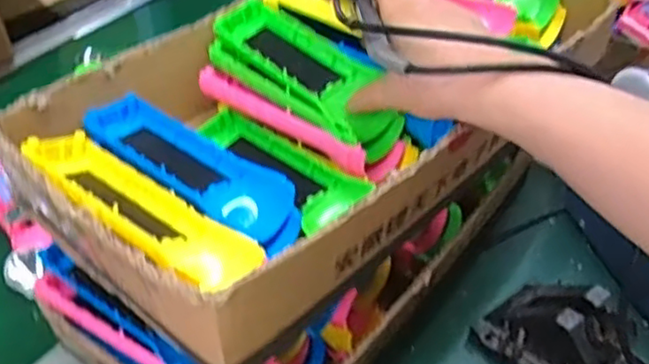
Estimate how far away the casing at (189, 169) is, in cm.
43.3
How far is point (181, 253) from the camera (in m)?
0.357
